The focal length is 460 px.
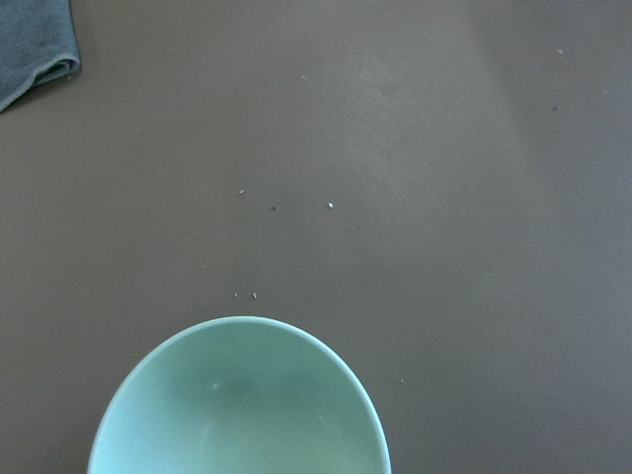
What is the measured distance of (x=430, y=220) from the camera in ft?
0.893

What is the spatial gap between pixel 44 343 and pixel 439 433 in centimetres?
24.8

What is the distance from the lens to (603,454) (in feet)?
0.715

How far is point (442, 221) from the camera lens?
27.0 centimetres

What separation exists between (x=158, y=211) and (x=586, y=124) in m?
0.276

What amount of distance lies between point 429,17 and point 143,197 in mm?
235

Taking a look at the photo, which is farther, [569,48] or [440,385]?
[569,48]

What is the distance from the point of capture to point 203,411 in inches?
9.90

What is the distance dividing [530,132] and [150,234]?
0.250m

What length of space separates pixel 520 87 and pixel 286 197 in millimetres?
164

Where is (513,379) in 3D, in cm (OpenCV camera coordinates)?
(10.2, 7.5, 23.6)

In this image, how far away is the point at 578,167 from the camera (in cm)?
26.6

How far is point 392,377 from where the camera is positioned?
9.75 inches

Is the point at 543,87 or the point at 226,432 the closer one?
the point at 226,432

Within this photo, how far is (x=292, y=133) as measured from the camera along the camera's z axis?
1.016 feet

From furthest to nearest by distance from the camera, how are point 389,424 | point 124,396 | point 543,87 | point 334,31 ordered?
1. point 334,31
2. point 543,87
3. point 389,424
4. point 124,396

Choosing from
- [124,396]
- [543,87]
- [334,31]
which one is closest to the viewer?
[124,396]

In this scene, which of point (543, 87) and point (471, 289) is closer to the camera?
point (471, 289)

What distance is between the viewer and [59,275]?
1.012ft

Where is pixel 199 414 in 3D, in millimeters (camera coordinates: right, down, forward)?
(-64, 98, 249)

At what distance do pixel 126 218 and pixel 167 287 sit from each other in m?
0.061

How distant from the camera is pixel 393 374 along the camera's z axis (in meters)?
0.248

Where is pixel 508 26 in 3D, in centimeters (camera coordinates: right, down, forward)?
(12.8, -14.0, 30.5)
